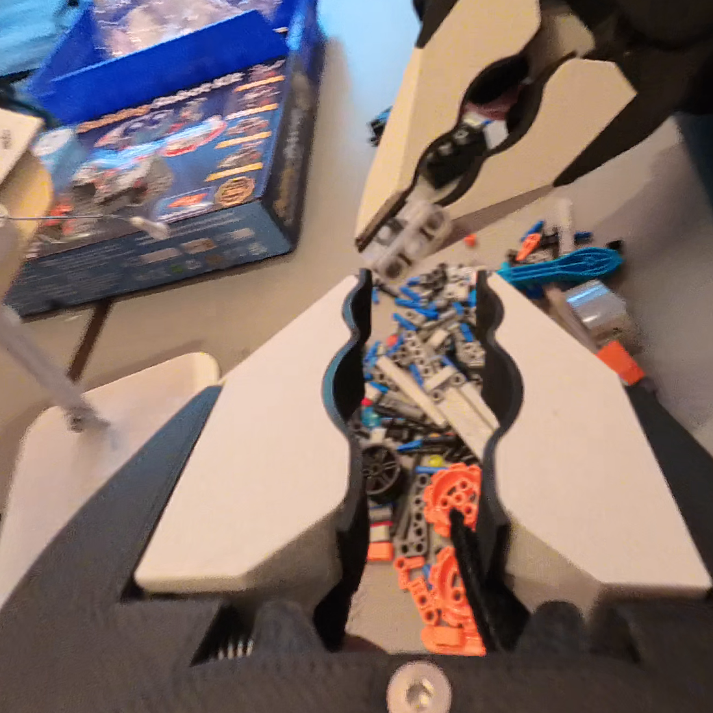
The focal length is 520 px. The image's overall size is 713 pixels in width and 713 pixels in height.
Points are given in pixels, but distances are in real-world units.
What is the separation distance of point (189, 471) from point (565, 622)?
55 mm

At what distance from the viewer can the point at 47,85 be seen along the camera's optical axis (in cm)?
58.8

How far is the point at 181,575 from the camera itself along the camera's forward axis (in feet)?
0.223

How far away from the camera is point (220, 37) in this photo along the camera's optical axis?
519 millimetres

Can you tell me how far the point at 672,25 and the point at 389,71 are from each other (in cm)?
45.0

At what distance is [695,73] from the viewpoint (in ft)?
0.517

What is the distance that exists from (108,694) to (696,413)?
11.41 inches

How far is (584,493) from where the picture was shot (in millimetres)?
71

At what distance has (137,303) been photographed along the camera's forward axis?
0.497m

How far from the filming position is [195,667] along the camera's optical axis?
56 millimetres

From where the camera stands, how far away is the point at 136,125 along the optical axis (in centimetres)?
55.3

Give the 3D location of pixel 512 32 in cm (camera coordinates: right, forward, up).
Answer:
(5.0, 15.5, 10.2)

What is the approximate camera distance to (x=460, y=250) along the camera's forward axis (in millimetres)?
384

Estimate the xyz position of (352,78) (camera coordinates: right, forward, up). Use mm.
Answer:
(0, 570, 308)

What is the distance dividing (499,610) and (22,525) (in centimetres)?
33.6

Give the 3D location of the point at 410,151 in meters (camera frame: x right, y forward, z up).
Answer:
(0.018, 0.163, 0.065)
